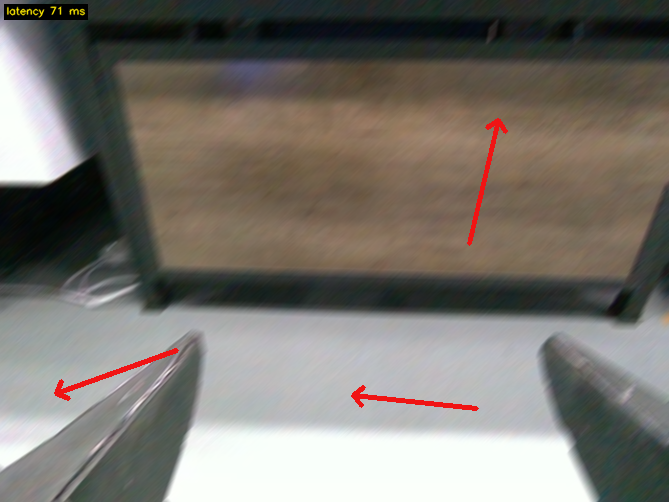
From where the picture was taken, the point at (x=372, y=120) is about 67.8 centimetres away.
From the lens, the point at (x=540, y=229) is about 76.9 centimetres away.
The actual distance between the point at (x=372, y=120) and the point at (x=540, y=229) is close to 37.5 centimetres.
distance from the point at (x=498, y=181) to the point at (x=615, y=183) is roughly 20.4 centimetres
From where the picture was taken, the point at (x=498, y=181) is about 72.6 centimetres away.
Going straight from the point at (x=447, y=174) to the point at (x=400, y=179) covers 8.1 centimetres.
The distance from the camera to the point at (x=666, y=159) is 69.4 centimetres.
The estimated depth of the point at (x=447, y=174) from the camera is 72.2 centimetres.
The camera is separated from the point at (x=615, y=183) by 71.9 centimetres.
